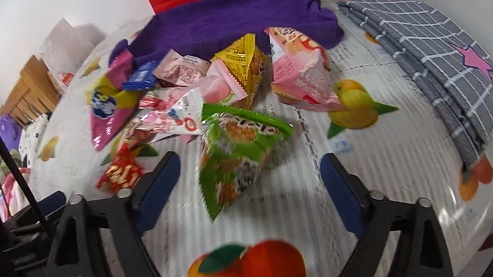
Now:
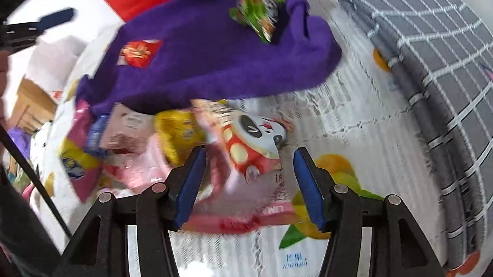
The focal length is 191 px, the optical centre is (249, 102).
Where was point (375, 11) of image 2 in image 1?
[365, 8]
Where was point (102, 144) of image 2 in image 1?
[154, 74]
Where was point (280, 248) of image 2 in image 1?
[328, 138]
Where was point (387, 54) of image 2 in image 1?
[375, 33]
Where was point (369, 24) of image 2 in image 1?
[361, 17]
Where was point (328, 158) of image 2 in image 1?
[346, 81]
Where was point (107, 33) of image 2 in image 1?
[131, 26]
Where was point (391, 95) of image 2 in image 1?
[380, 54]
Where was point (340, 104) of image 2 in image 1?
[347, 58]
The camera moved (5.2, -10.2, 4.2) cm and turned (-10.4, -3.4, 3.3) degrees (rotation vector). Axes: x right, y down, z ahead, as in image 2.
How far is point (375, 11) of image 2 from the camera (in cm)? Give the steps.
In image 1: (365, 8)
Lens distortion: too large to triangulate
Depth by eye ≈ 15.1 cm
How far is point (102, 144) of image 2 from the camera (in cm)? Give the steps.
In image 1: (154, 74)
Lens distortion: too large to triangulate
Depth by eye ≈ 14.8 cm
